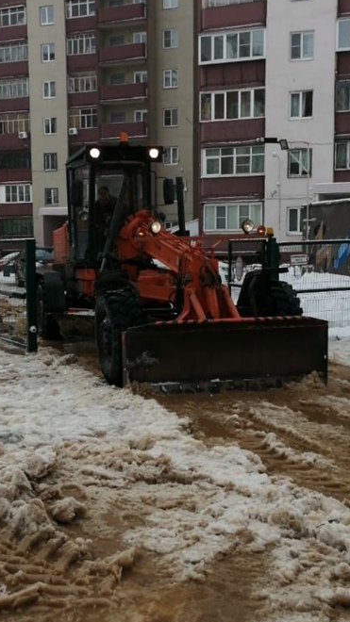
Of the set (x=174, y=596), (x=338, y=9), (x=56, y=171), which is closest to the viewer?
(x=174, y=596)

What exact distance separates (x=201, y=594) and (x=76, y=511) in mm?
1187

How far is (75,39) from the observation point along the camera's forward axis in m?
49.3

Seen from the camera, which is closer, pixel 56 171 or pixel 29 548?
pixel 29 548

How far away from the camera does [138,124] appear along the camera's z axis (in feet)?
160

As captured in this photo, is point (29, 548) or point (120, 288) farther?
point (120, 288)

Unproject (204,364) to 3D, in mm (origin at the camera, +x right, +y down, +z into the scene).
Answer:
(319, 585, 8071)

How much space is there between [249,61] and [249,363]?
31.2 m

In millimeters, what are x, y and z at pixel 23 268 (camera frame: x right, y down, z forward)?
(-2442, -686, 11858)

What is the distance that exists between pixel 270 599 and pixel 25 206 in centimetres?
4974

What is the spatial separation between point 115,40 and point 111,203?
139ft

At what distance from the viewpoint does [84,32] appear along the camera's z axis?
4890 cm

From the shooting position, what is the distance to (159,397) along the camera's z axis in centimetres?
774

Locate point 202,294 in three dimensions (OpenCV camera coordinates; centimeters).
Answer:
(32, -19, 876)

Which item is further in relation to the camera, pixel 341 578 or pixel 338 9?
pixel 338 9

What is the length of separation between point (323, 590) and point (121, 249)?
696cm

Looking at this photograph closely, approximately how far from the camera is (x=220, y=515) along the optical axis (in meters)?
4.37

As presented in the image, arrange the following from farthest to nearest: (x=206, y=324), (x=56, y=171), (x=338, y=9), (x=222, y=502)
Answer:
1. (x=56, y=171)
2. (x=338, y=9)
3. (x=206, y=324)
4. (x=222, y=502)

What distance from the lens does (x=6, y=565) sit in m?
3.72

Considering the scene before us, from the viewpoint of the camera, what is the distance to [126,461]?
539cm

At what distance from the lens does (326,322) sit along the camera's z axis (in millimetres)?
8287

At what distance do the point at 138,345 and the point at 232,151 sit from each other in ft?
100

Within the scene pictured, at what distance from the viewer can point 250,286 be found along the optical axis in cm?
965
